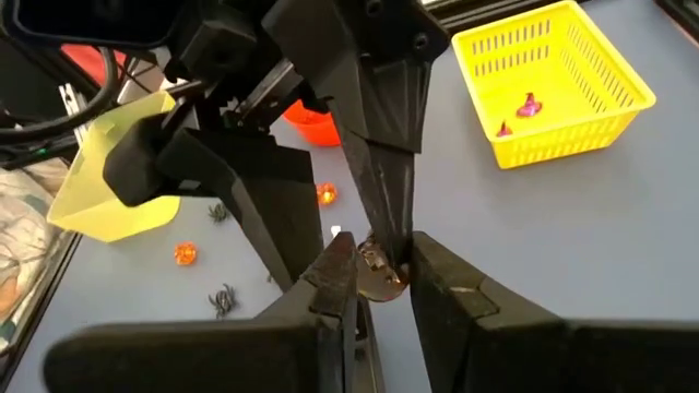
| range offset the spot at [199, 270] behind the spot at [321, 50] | 27.5 cm |
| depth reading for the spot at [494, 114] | 36.9 cm |
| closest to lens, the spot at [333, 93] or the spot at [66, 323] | The spot at [333, 93] |
